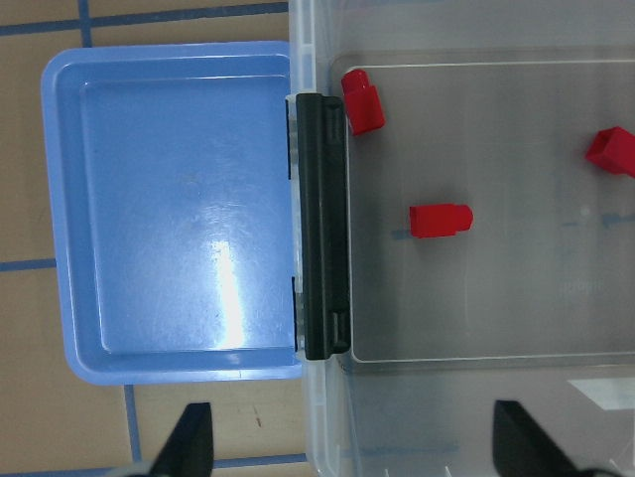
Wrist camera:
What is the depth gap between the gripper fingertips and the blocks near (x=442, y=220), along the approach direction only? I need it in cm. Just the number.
29.2
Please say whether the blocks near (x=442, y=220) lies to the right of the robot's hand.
yes
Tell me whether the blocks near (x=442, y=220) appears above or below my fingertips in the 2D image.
above
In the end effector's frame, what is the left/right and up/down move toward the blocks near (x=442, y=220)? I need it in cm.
right by 10.6; up by 4.7
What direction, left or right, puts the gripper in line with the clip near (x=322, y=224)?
left
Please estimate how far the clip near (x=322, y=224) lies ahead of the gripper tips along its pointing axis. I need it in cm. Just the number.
15.5
